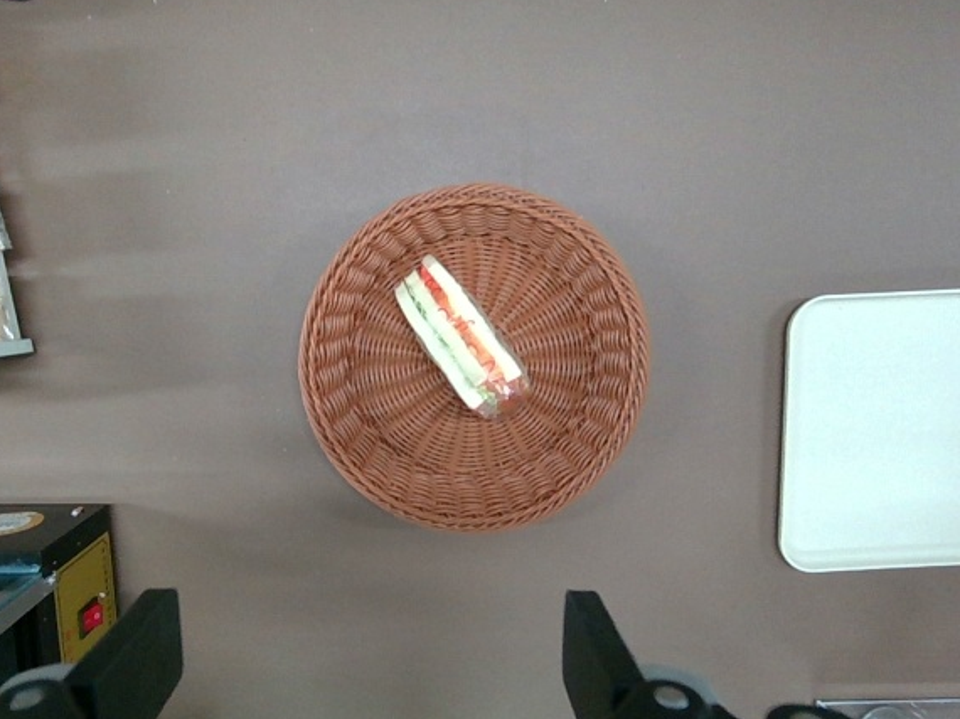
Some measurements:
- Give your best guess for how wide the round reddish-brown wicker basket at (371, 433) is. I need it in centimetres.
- 29.4 centimetres
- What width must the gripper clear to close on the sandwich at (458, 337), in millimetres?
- 50 millimetres
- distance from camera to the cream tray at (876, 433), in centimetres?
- 61.2 centimetres
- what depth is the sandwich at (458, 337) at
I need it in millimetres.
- 501 millimetres
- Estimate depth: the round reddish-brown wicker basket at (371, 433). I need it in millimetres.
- 595 millimetres
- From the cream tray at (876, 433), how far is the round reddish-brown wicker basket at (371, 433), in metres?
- 0.475 metres
